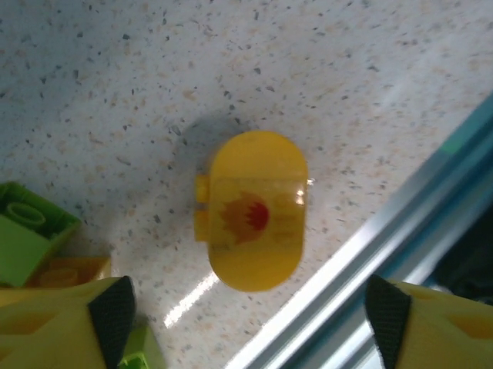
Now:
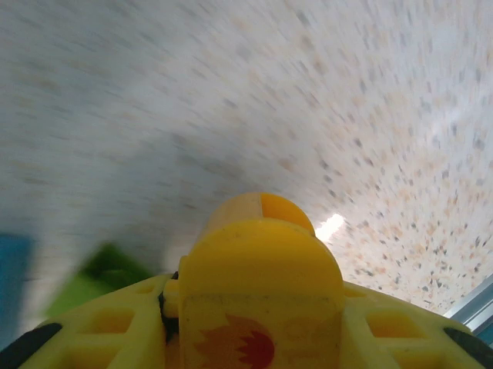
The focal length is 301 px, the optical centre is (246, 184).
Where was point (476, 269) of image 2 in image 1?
[382, 186]
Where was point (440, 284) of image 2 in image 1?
[351, 203]
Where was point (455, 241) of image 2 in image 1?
[361, 161]
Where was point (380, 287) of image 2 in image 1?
hidden
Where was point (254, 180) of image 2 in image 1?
[159, 111]
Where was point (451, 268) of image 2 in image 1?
[359, 187]
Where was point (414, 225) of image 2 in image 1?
[320, 148]
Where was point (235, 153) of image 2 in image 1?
[136, 85]
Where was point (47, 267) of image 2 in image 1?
out of view
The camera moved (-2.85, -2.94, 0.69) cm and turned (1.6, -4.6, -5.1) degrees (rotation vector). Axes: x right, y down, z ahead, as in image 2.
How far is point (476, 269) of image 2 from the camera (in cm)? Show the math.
Match in image 1: (382, 186)
Lens distortion: small
Corrected for the turn = (382, 186) rotated by (-1.6, 4.6, 5.1) degrees = (411, 208)
Shift in x = 411 - 476 = -65 px
Pixels from centre = 411 - 246 = 165 px
Depth = (focal length * move right - pixels from centre * move ahead) / shift = (301 * (-2.85) - 165 * 0.69) / (-65) = (-857.85 - 113.85) / (-65) = -971.7 / (-65) = 14.9 cm
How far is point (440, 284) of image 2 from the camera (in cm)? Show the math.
Match in image 1: (351, 203)
Lens distortion: small
Corrected for the turn = (351, 203) rotated by (-1.6, 4.6, 5.1) degrees = (377, 223)
Shift in x = 377 - 440 = -63 px
Pixels from centre = 377 - 246 = 131 px
Depth = (focal length * move right - pixels from centre * move ahead) / shift = (301 * (-2.85) - 131 * 0.69) / (-63) = (-857.85 - 90.39) / (-63) = -948.24 / (-63) = 15.1 cm
